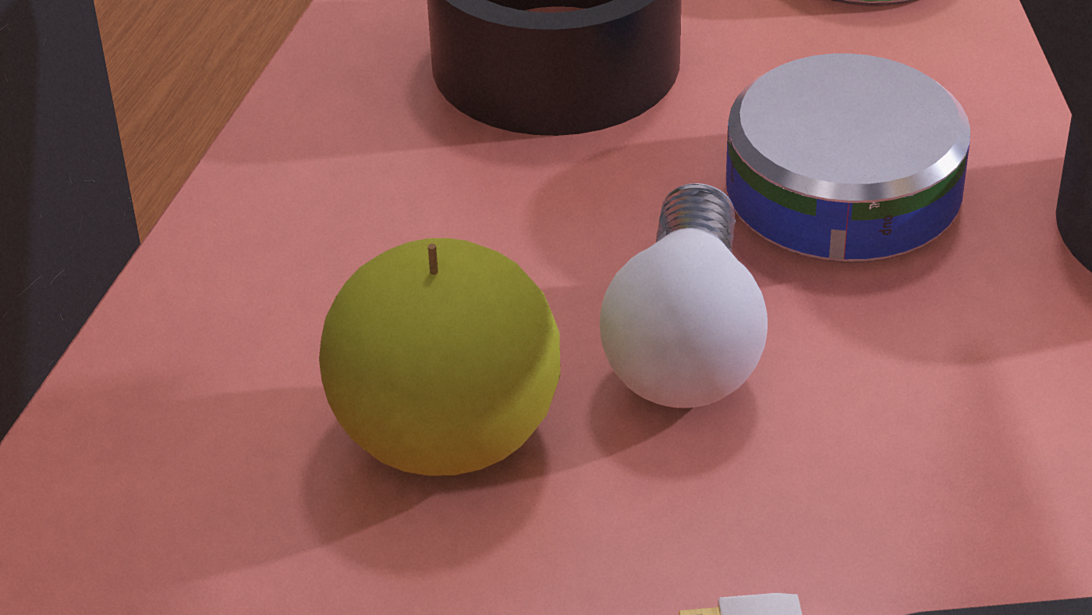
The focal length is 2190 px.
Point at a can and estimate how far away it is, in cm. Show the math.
Location: (846, 158)
Edge pixels: (727, 147), (965, 168)
Size in pixels = √((965 - 727)² + (168 - 147)²) = 239 px
Actual size ≈ 8.3 cm
Depth = focal length × actual size / size in pixels = 2190 × 8.3 / 239 = 76.1 cm
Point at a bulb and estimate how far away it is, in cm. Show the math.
Location: (686, 307)
Edge pixels: (656, 239), (709, 404)
Size in pixels = √((709 - 656)² + (404 - 239)²) = 173 px
Actual size ≈ 5.5 cm
Depth = focal length × actual size / size in pixels = 2190 × 5.5 / 173 = 69.6 cm
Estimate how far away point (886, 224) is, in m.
0.75
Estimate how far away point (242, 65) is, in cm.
238.7
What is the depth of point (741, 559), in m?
0.66
